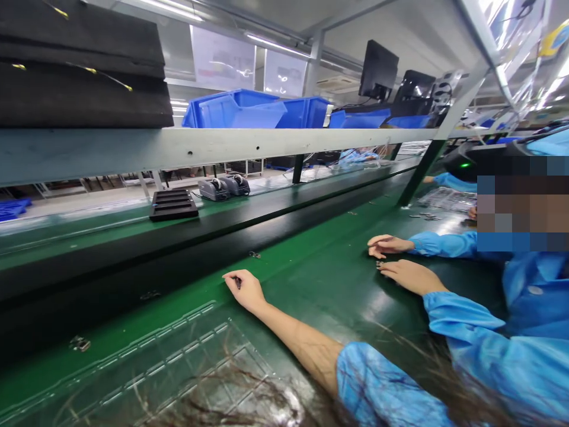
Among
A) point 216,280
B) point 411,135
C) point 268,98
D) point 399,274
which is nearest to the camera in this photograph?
point 216,280

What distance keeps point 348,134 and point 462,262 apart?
0.634 meters

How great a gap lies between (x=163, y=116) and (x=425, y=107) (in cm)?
131.9

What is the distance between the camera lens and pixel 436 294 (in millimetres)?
469

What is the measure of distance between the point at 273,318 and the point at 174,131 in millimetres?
431

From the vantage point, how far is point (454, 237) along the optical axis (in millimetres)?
728

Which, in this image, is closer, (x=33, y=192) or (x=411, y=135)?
(x=411, y=135)

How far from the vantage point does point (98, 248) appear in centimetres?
54.6

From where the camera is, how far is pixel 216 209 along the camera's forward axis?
39.78 inches

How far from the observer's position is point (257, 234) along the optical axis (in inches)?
30.19

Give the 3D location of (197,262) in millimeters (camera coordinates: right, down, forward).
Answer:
(-268, 205, 536)

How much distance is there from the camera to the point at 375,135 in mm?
513

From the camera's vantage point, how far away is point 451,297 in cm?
44.8

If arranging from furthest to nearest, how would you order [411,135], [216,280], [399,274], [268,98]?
1. [411,135]
2. [268,98]
3. [399,274]
4. [216,280]

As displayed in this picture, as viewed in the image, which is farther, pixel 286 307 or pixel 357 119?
pixel 357 119

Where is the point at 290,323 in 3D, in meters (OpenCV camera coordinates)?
(0.009, 0.270, 0.351)

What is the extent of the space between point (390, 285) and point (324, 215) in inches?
20.24

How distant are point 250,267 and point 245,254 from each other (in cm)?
7.6

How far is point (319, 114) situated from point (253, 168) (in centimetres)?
352.3

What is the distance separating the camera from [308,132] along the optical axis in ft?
1.062

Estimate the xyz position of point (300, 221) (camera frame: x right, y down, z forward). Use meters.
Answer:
(0.065, 0.054, 0.917)

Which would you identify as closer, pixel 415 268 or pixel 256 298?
pixel 256 298

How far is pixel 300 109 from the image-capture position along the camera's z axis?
0.711m
